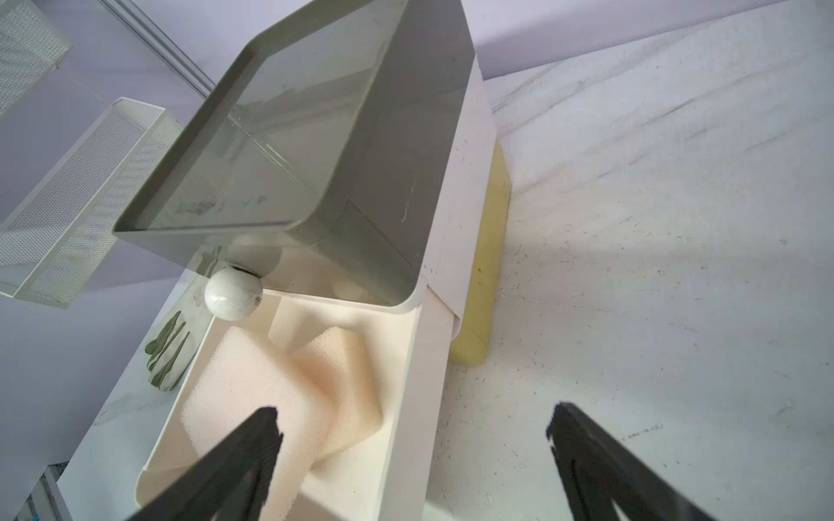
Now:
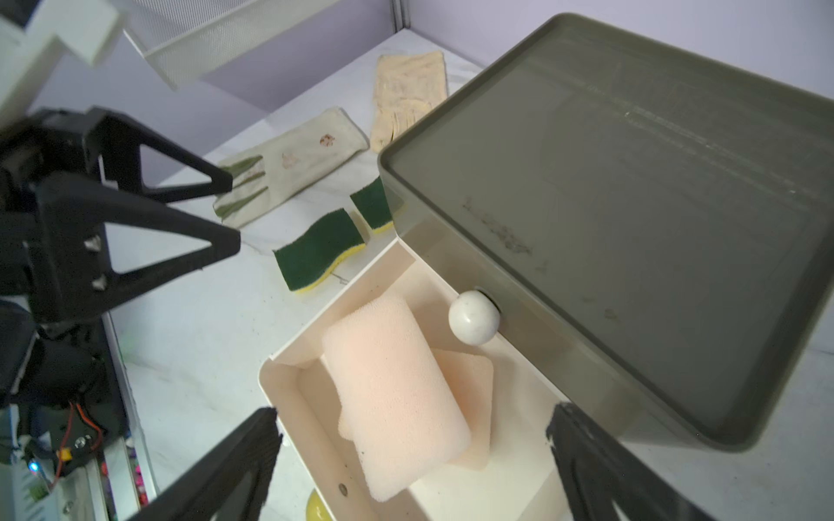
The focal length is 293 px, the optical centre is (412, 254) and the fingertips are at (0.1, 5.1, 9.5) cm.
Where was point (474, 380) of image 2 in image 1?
[327, 354]
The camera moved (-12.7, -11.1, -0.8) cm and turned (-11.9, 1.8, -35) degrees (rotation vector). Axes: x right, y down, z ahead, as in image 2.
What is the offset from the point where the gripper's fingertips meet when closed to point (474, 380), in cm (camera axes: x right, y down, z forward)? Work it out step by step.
In image 1: (327, 354)
Lens distortion: small
Without the rotation = (327, 354) rotated by (11.9, -1.8, 35) degrees = (296, 227)
Shift in x = 296 - 474 = -178 px
Pixels from centre = 296 - 412 = -116 px
Depth = (focal length × move right - pixels from centre × move ahead) / shift = (293 × (-12.7) - (-116) × (-0.8)) / (-178) = (-3721.1 - 92.8) / (-178) = -3813.9 / (-178) = 21.4 cm
Right of the camera ≈ 4.6 cm
Down from the camera ≈ 8.6 cm
From the fingertips = (right, down, depth) - fingertips = (4.6, 8.6, 21.4) - (0.1, 5.1, 9.5) = (4.5, 3.5, 11.9) cm
Between the fingers? no
